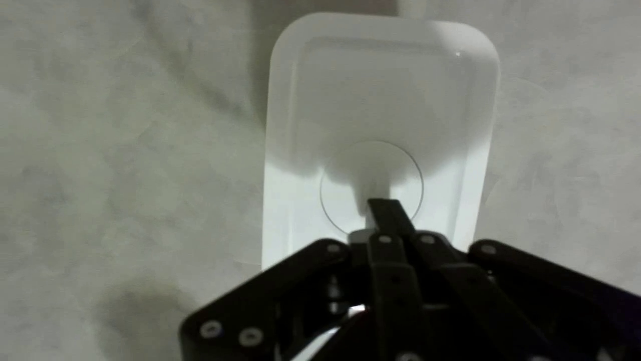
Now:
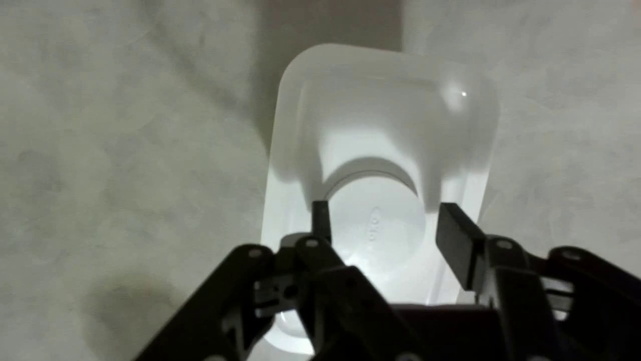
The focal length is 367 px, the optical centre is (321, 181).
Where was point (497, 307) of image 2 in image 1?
on the gripper
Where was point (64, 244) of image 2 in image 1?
[72, 255]
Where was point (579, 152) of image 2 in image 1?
[580, 130]
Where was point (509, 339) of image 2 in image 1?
on the gripper
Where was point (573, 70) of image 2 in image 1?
[568, 47]
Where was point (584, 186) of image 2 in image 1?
[588, 165]
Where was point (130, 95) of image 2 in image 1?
[125, 105]
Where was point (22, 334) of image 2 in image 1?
[39, 346]
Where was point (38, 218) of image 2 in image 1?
[46, 232]
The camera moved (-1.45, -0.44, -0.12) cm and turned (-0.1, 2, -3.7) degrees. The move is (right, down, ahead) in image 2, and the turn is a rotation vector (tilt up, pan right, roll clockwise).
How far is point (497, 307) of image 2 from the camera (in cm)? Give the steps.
In image 1: it moves with the camera, so can't triangulate
Depth ≈ 9.0 cm
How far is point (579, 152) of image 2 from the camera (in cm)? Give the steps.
In image 1: (580, 130)
Lens distortion: small
With the camera's turn undone = (580, 130) rotated by (0.1, -2, 3.7) degrees = (564, 147)
Disparity in x = 564 - 579 = -15 px
Pixels from centre = 564 - 321 = 243 px
Depth = (focal length × move right - pixels from centre × move ahead) / disparity = (367 × (-1.45) - 243 × (-0.12)) / (-15) = (-532.15 - (-29.16)) / (-15) = -502.99 / (-15) = 33.5 cm
